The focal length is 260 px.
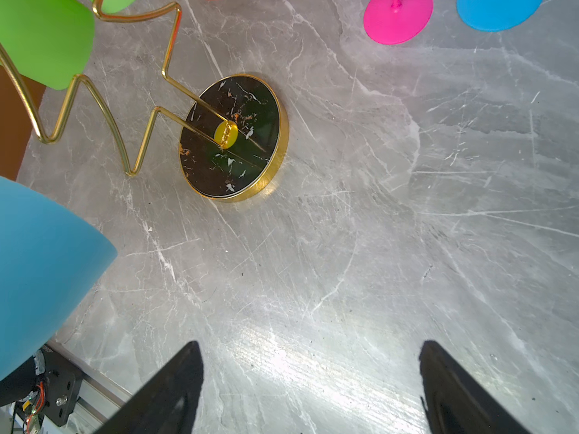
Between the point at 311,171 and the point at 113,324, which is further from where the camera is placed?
the point at 113,324

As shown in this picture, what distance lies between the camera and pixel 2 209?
13.7 cm

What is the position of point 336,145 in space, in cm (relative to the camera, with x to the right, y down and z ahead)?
(5.4, -7.7, 29.5)

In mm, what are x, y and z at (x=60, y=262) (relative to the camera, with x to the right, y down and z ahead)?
(-117, 21, 148)

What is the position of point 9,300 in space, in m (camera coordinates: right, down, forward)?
(-0.128, 0.035, 0.135)

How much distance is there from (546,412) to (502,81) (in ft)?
0.87

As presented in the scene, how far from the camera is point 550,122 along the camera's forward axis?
212 millimetres

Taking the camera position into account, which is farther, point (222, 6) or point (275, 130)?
point (222, 6)

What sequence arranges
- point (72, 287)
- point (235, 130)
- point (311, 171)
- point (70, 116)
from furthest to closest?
point (70, 116)
point (235, 130)
point (311, 171)
point (72, 287)

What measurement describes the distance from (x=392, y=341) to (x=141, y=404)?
23.1cm

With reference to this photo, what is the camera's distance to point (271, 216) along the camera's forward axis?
0.32 m

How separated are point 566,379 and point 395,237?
0.525ft

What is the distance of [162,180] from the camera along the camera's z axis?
1.322ft

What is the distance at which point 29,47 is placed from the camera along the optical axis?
229mm

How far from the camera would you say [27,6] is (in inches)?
8.57

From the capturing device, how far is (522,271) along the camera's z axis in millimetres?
211

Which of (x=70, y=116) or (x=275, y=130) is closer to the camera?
(x=275, y=130)

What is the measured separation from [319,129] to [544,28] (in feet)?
0.76

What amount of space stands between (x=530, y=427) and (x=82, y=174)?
2.149ft

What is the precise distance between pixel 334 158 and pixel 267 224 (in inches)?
4.21

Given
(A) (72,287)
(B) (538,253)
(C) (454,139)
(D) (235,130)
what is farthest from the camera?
(D) (235,130)

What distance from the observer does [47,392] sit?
17.00 inches

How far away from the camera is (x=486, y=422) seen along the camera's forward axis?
5.9 cm
